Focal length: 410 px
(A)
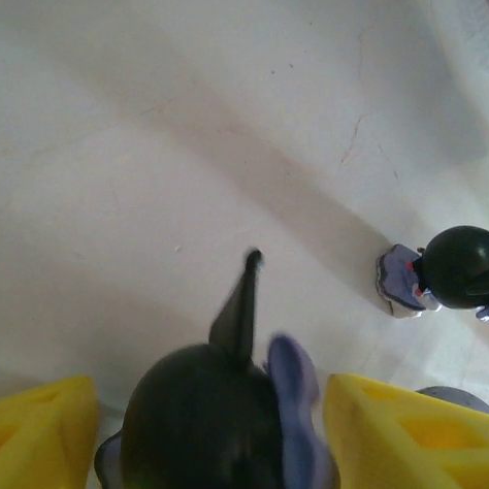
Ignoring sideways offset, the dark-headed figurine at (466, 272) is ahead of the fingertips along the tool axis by 6.0 cm.
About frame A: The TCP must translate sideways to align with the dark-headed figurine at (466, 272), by 9.5 cm to the right.
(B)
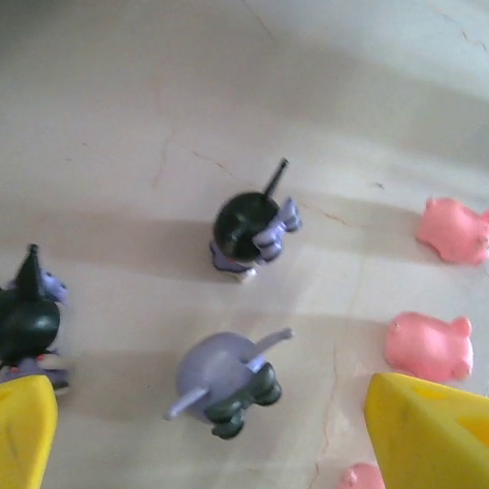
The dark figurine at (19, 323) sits 10.1 cm from the gripper's fingertips.
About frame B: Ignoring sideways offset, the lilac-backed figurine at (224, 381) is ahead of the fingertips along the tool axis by 4.3 cm.
